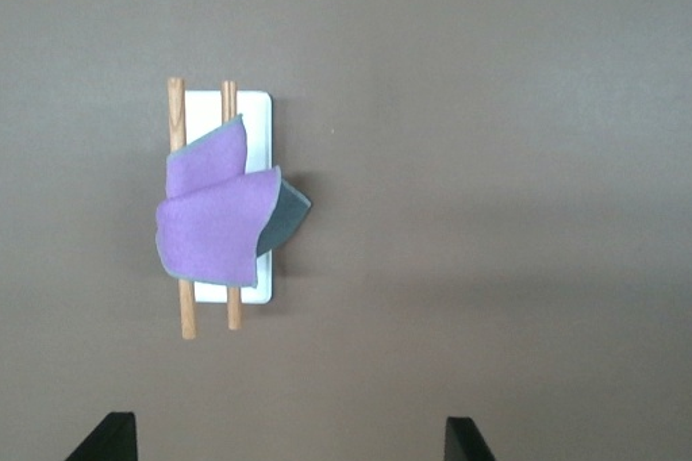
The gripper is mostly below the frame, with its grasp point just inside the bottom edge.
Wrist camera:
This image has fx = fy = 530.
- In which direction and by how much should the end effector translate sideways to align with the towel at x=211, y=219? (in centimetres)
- 9.5 cm to the left.
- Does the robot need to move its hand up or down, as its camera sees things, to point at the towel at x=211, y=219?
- Up.
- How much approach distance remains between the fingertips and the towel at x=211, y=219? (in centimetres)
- 32.3 cm.
